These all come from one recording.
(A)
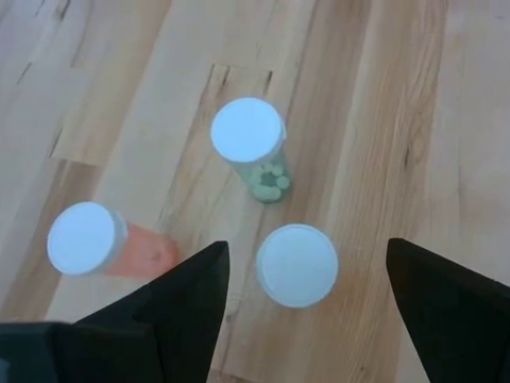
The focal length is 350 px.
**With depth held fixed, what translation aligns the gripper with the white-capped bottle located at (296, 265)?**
Left: 0.1 in and down: 0.1 in.

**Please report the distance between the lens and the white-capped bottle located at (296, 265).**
4.3 in.

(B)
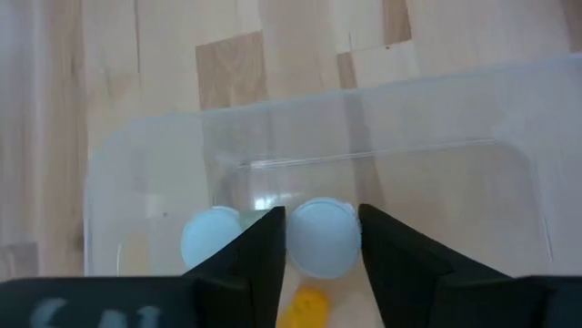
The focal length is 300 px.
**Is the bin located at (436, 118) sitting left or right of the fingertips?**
Right.

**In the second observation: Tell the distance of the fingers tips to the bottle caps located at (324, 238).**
0.5 in.

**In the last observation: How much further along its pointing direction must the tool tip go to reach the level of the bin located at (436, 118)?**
2.5 in.

